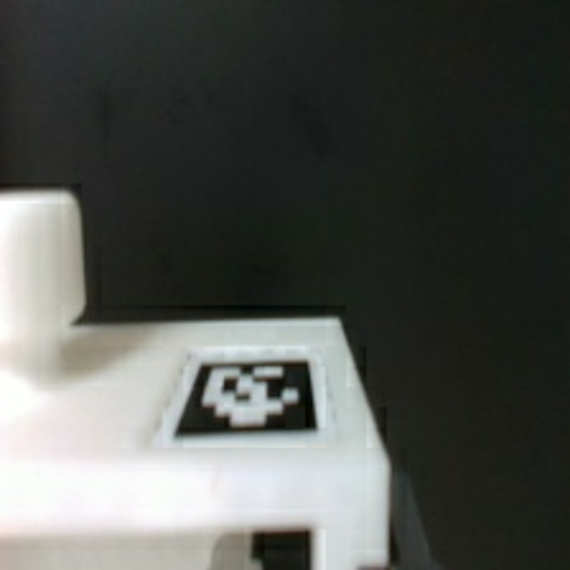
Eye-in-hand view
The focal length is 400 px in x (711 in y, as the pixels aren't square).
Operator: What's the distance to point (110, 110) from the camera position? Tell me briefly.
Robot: Close to 5.0 in.
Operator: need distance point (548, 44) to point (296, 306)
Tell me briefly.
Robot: Close to 3.8 in.
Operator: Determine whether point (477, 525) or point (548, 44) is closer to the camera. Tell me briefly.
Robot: Point (548, 44), I think.
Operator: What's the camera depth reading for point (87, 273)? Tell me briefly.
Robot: Around 5.3 in.
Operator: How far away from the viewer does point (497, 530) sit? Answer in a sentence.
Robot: Its depth is about 6.2 in.
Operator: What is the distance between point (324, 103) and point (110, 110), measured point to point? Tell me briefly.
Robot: Approximately 2.7 in.
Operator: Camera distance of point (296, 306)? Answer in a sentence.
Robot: It's roughly 5.5 in from the lens.
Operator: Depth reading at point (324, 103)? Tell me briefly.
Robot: Somewhere near 5.1 in.
